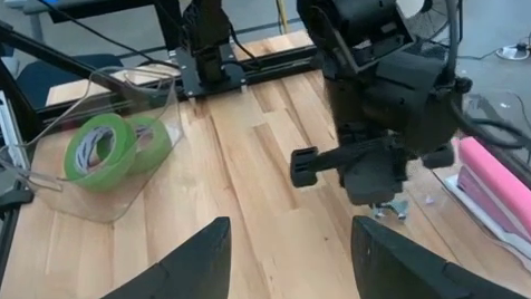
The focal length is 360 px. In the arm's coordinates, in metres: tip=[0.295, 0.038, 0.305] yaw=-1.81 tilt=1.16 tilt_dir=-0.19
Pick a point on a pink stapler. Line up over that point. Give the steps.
Pink stapler: at (515, 194)
Spot straight below the gripper: below the picture
Offset right in the picture ~ 0.260 m
Offset up in the picture ~ 0.210 m
Picture right, in the arm's axes = (cos(yaw), sin(yaw)) = (cos(-1.81), sin(-1.81)) = (-0.237, -0.972)
Picture up, in the arm's axes = (-sin(yaw), cos(yaw)) = (0.972, -0.237)
Move = offset right * picture right + offset up * picture up = 0.260 * (-0.237, -0.972) + 0.210 * (0.972, -0.237) = (0.142, -0.302) m
Target = tip + move = (0.295, 0.038) + (0.142, -0.302) = (0.437, -0.264) m
Length of the move = sqrt(0.142**2 + (-0.302)**2) = 0.334 m
Lined up already (within 0.02 m)? 0.334 >= 0.02, so no
